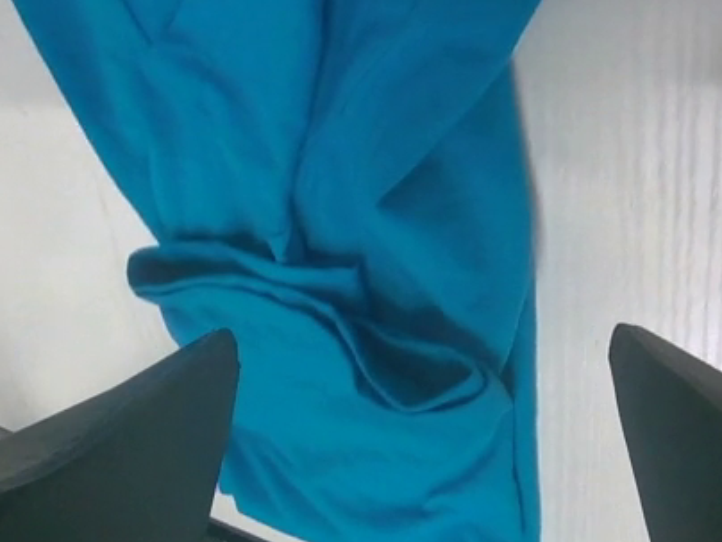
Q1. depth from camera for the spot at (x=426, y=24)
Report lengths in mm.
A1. 195

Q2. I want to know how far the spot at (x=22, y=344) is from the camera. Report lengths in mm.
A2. 504

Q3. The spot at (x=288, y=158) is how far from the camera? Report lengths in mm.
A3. 252

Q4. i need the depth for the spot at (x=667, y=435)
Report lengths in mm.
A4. 108

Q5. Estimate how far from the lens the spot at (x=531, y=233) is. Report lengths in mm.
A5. 235

